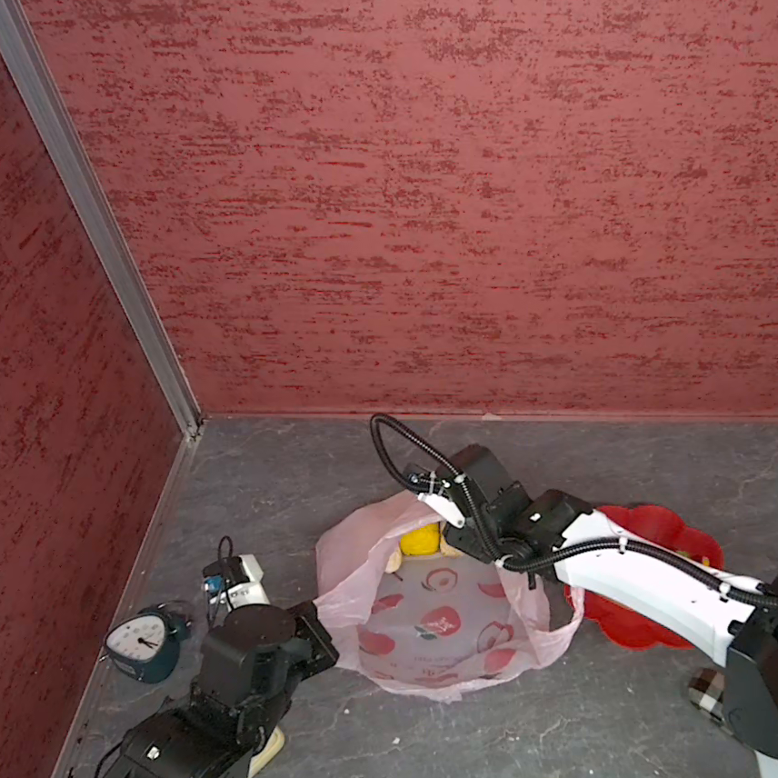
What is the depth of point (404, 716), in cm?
88.4
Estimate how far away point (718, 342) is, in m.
1.135
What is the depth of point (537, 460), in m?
1.184
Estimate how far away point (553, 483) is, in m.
1.150
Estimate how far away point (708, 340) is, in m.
1.134
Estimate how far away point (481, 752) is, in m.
0.856
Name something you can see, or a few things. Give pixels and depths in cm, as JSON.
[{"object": "green alarm clock", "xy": [138, 642], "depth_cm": 89.7}]
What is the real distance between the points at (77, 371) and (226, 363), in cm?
27.6
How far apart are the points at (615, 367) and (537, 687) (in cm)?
57.9
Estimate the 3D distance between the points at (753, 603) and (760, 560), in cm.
58.1
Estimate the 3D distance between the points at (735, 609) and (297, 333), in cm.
87.1
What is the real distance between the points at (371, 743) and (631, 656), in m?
0.380
